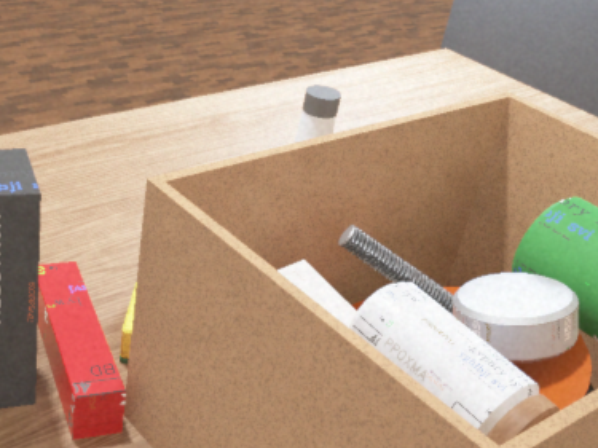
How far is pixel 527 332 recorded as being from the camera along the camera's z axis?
0.631m

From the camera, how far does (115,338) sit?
31.23 inches

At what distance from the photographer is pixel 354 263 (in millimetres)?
817

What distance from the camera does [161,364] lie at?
2.122 ft

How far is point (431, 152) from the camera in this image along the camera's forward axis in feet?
2.655

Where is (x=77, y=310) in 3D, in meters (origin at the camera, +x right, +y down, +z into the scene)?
(-0.189, 0.073, 0.745)

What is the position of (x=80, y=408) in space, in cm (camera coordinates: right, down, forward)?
(-16.6, 14.1, 66.4)

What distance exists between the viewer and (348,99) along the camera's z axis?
1.369 m

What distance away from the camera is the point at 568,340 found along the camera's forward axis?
0.646 metres

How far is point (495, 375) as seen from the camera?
1.808 ft

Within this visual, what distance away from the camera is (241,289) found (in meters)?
0.551
